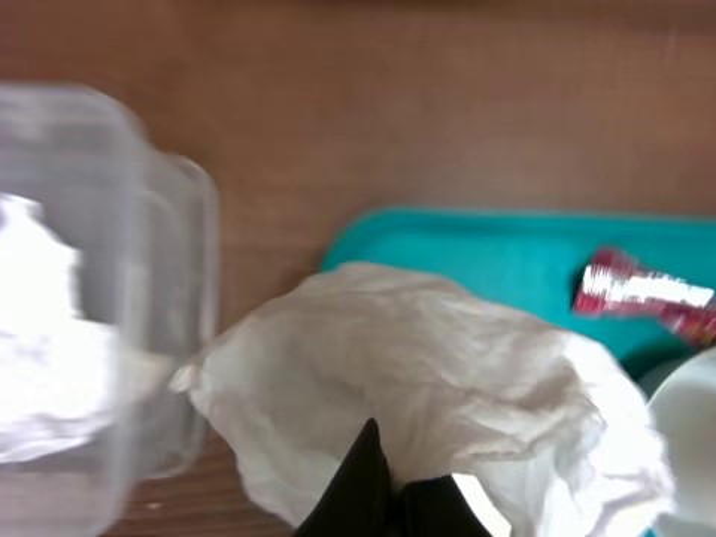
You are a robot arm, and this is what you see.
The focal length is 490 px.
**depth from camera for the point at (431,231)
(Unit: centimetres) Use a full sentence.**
The depth at the point at (431,231) is 30.2 centimeters.

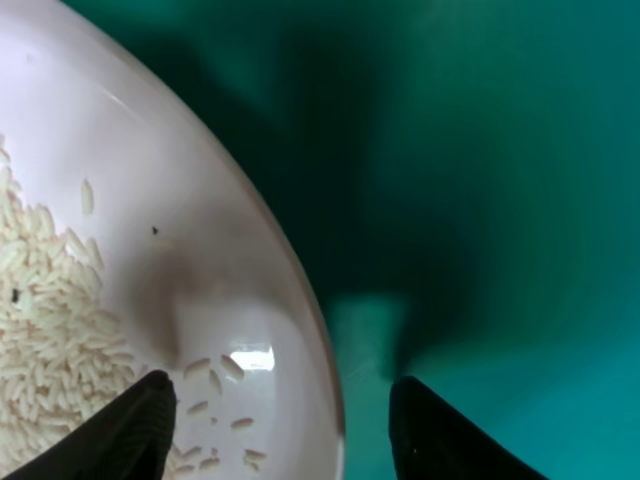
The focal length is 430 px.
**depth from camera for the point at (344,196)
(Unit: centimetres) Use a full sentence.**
The depth at the point at (344,196) is 9.3 centimeters.

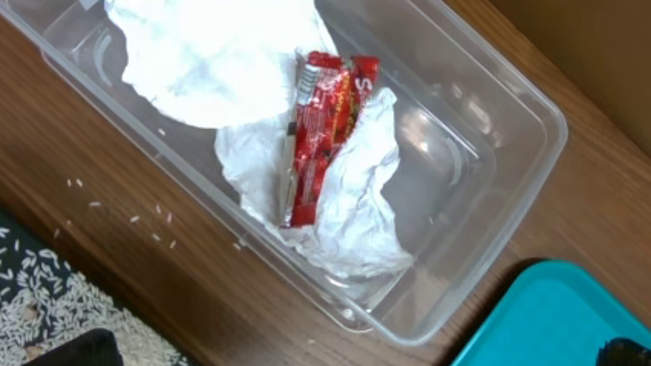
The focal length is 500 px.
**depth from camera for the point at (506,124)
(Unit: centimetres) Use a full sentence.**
The depth at the point at (506,124) is 35.2 centimeters.

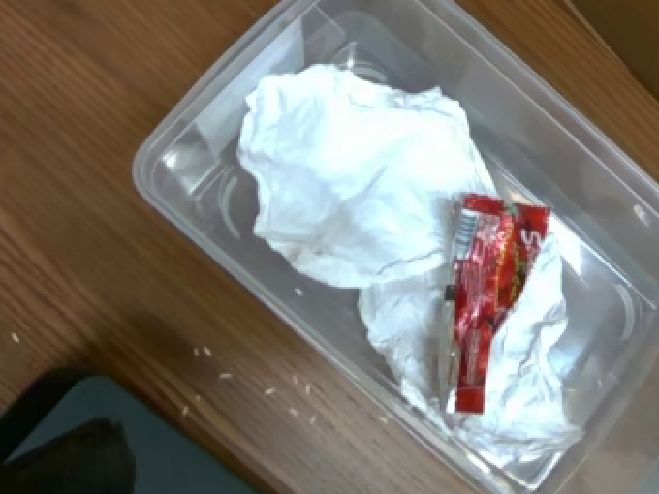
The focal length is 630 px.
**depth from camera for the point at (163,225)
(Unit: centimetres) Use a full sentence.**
The depth at the point at (163,225) is 41.8 centimeters.

